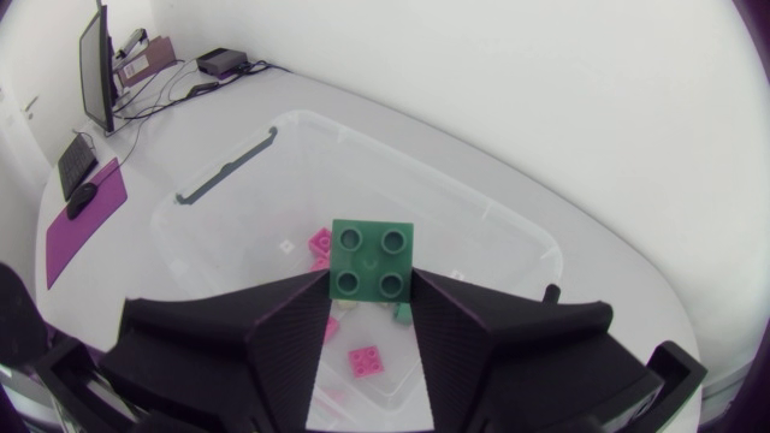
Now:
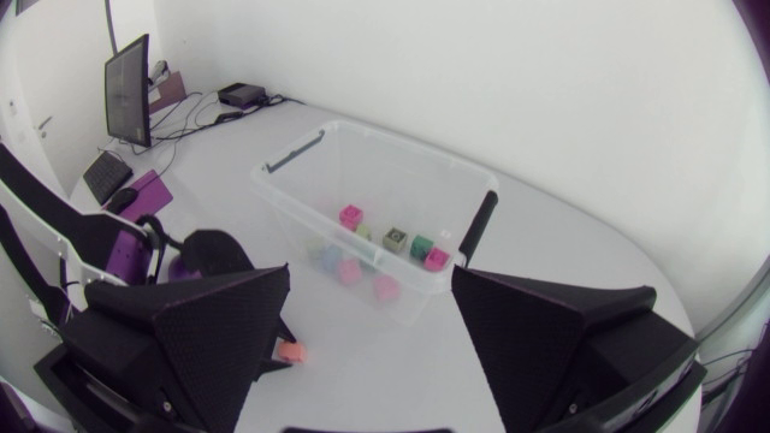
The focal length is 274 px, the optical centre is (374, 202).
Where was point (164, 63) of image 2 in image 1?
[142, 31]
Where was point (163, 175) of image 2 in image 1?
[123, 164]
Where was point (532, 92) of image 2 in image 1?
[589, 81]
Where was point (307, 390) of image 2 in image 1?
out of view
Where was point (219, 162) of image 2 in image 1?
[180, 150]
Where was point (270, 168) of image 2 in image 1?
[184, 200]
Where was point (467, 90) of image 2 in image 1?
[499, 66]
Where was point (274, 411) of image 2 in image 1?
out of view
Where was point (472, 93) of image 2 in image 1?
[506, 70]
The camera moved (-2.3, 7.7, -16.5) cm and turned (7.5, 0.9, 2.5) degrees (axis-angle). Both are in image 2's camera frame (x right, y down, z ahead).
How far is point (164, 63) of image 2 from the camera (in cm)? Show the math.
Match in image 1: (142, 31)
Lens distortion: too large to triangulate
Depth by eye ~ 93.0 cm
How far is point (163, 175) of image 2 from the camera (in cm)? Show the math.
Match in image 1: (123, 164)
Lens distortion: too large to triangulate
Depth by eye ~ 64.1 cm
